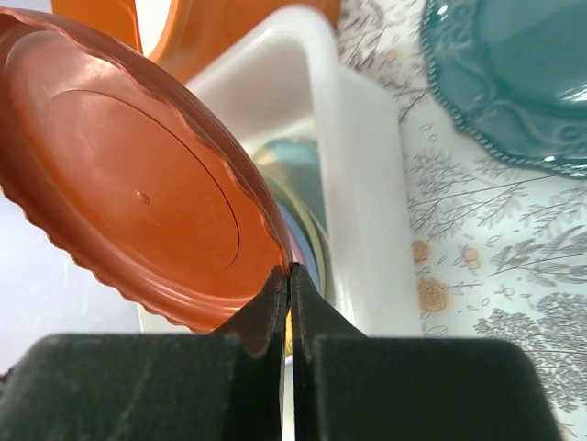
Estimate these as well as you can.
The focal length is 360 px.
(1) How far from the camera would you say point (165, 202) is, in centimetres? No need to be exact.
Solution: 17 centimetres
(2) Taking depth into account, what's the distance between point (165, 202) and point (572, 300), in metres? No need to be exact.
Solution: 0.26 metres
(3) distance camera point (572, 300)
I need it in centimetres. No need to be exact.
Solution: 23 centimetres
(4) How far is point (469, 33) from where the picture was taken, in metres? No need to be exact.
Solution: 0.25 metres
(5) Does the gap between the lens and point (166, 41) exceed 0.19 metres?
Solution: yes
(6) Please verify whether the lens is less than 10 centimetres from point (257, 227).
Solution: no
